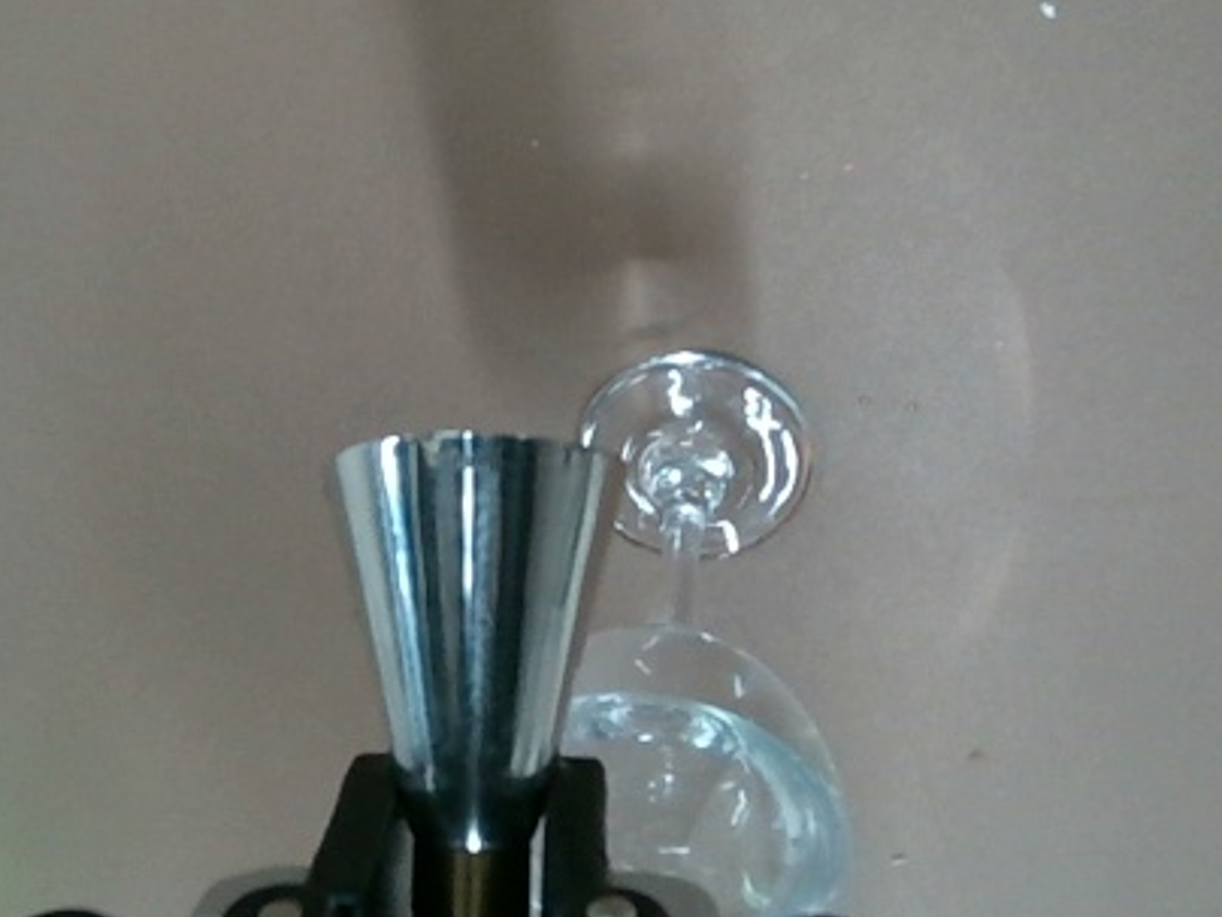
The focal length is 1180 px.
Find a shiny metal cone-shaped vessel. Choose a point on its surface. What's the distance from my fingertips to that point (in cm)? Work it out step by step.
Where the fingertips would meet: at (474, 874), depth ≈ 16.4 cm
Shiny metal cone-shaped vessel: at (473, 525), depth ≈ 13.6 cm
Forward = object depth - fingertip depth = 13.6 - 16.4 = -2.8 cm
Right of the fingertips ≈ 0.2 cm
Down from the fingertips ≈ -5.1 cm
Distance = √(forward² + right² + down²) = √((-2.8)² + 0.2² + (-5.1)²) = 5.8 cm
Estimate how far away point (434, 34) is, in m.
0.297
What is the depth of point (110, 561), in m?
0.407
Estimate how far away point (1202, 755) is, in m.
0.372
